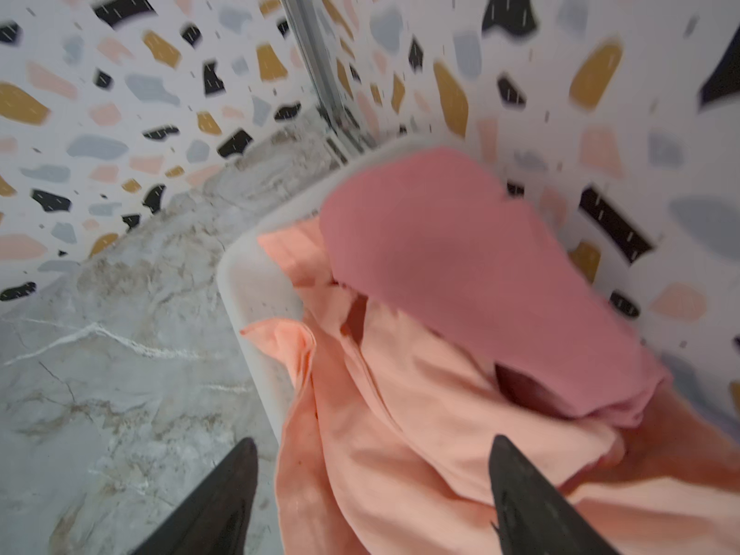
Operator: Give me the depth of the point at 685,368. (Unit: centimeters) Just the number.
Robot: 20.9
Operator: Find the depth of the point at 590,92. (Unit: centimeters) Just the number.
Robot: 16.6
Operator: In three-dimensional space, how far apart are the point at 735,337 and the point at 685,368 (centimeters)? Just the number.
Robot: 4.9
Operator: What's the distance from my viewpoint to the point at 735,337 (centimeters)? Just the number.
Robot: 17.0
